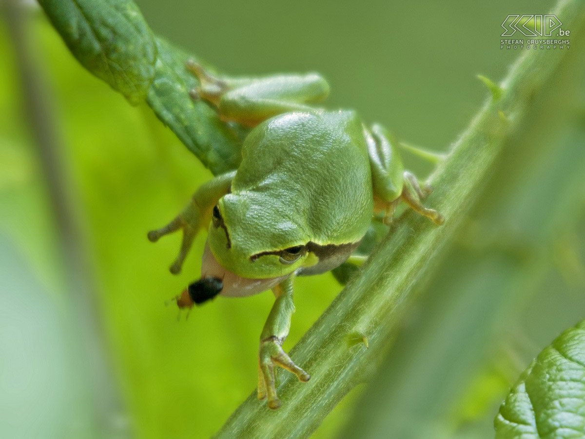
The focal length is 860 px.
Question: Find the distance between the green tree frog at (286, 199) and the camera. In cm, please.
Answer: ~12.1cm

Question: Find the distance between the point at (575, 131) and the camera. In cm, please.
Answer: ~12.3cm

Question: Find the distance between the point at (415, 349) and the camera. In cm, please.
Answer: ~12.8cm

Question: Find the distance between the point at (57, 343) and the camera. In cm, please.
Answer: ~16.6cm

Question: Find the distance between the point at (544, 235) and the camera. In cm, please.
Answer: ~12.5cm

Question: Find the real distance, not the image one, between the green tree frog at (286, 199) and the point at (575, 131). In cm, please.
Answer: ~4.2cm

